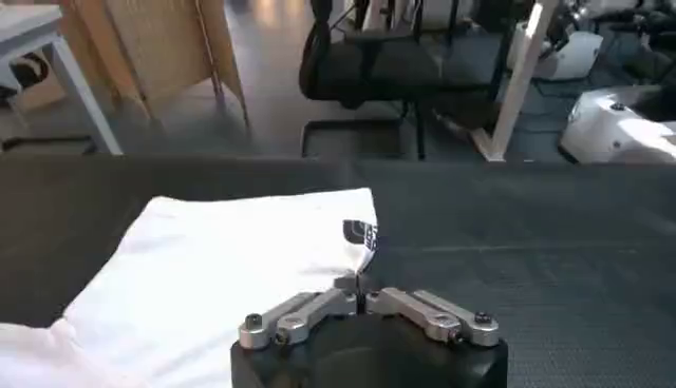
> Estimate the camera's range to point x=533, y=206.
0.9 ft
> Is point x=533, y=99 nearer than 3 ft to the camera or not?
nope
> Work out which of point x=139, y=60 and point x=483, y=72 is closer to the camera.
point x=139, y=60
> What's the as-the-crow-flies distance from point x=139, y=60 to point x=113, y=38?
0.5 ft
> In this picture, how far from the camera is point x=31, y=323?
0.7 ft
> From this vantage point, how far off is point x=113, y=38?
5.7 ft
